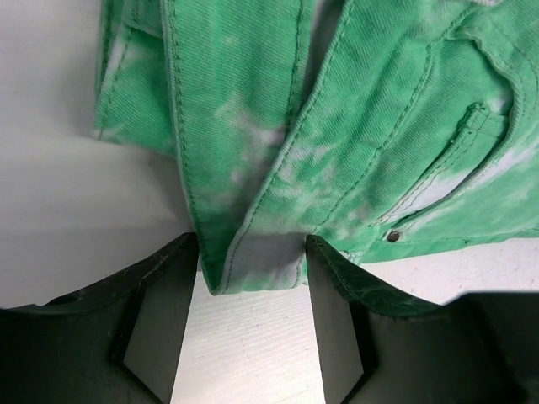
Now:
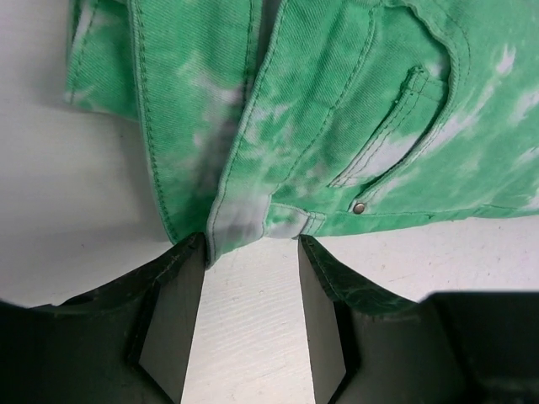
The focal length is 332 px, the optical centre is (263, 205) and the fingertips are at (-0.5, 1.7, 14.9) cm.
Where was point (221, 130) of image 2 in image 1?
[260, 170]
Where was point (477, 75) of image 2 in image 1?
out of view
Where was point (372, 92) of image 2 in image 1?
[425, 131]
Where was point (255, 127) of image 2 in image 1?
[291, 166]
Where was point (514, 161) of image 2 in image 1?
out of view
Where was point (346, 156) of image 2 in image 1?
[392, 198]
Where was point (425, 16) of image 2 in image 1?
[489, 49]
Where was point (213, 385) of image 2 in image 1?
out of view
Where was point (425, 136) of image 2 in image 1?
[477, 172]
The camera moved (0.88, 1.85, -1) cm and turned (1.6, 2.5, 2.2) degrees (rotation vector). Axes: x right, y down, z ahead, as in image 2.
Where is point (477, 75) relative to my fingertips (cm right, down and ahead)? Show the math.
Match in image 1: out of view, so can't triangulate
Depth by eye ≈ 15.4 cm
Right of the camera ≈ 10.1 cm
Down from the camera ≈ -6.1 cm
From the fingertips = (right, down, depth) - fingertips = (10.1, -6.1, 15.4) - (-0.5, 1.7, 14.9) = (10.6, -7.8, 0.5) cm
Would the fingertips close on that exact spot? no
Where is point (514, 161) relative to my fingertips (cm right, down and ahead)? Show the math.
Match in image 1: out of view, so can't triangulate
Depth by eye ≈ 22.3 cm
Right of the camera ≈ 17.1 cm
Down from the camera ≈ -3.0 cm
From the fingertips = (right, down, depth) - fingertips = (17.1, -3.0, 22.3) - (-0.5, 1.7, 14.9) = (17.6, -4.7, 7.4) cm
Would the fingertips close on that exact spot? no
